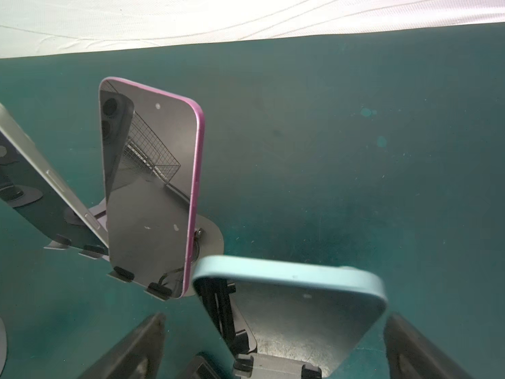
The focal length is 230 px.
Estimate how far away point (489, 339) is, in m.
0.22
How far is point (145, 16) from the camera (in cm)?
33.1
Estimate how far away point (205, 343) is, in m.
0.23
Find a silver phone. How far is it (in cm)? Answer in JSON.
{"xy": [42, 191], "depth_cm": 15.1}
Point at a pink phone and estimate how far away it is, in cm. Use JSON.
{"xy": [150, 121], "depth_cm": 13.9}
